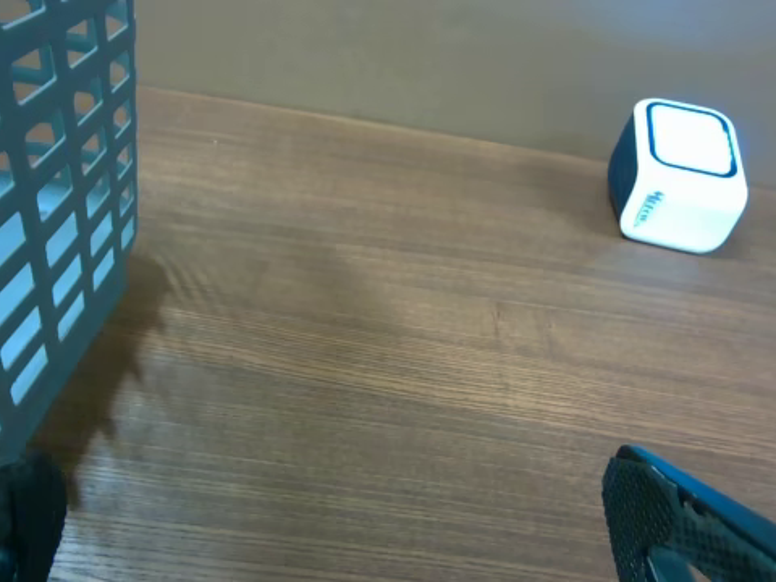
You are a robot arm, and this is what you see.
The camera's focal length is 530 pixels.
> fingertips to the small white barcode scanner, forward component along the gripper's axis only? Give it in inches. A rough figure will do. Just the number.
14
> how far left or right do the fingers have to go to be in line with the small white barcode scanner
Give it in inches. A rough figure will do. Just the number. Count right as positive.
11
